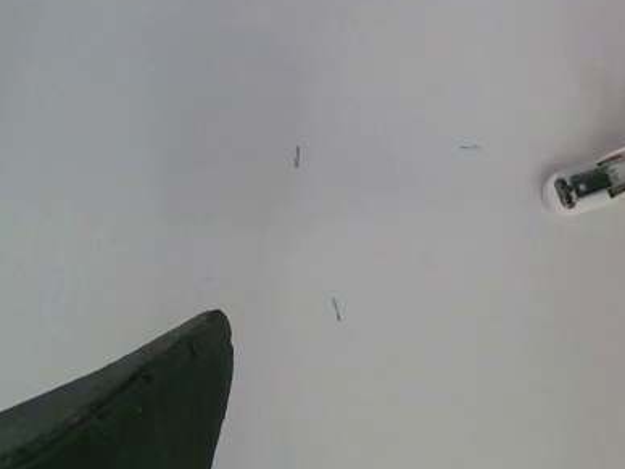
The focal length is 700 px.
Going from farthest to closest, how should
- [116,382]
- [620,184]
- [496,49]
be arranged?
[496,49]
[620,184]
[116,382]

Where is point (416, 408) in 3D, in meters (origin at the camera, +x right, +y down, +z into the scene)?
(0.055, 0.091, 0.359)

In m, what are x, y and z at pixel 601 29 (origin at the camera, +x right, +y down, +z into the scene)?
(0.187, -0.134, 0.428)

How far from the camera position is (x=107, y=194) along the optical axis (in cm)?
37.7

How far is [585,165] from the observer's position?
1.296 feet

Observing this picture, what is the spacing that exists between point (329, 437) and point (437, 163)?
0.162 m

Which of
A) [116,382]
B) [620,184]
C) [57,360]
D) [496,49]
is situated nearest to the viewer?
[116,382]

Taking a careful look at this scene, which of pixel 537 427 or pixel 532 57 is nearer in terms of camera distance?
pixel 537 427

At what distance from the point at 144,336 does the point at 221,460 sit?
2.81 inches

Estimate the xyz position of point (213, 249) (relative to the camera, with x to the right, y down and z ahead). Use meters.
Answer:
(-0.049, 0.008, 0.374)

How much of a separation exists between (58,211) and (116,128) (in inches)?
2.04

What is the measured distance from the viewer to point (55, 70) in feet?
1.285

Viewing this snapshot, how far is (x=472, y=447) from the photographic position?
14.03 inches

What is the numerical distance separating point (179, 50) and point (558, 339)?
26.3cm

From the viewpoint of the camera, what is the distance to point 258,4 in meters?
0.411

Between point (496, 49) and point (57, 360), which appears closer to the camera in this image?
point (57, 360)

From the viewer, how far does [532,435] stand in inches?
14.15

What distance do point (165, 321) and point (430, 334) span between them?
0.135 metres

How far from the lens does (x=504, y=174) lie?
0.397m

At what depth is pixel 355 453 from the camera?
35.2 centimetres

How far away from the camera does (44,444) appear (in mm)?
86

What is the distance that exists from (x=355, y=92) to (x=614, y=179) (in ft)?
0.521

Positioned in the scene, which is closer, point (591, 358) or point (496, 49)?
point (591, 358)
